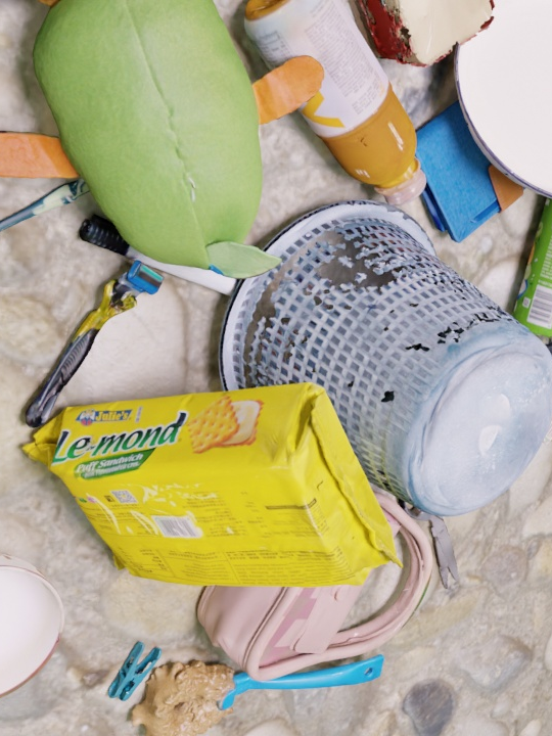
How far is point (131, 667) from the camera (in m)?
0.80
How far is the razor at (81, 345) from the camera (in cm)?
67.1
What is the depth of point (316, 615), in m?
0.83
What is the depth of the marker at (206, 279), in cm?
68.4
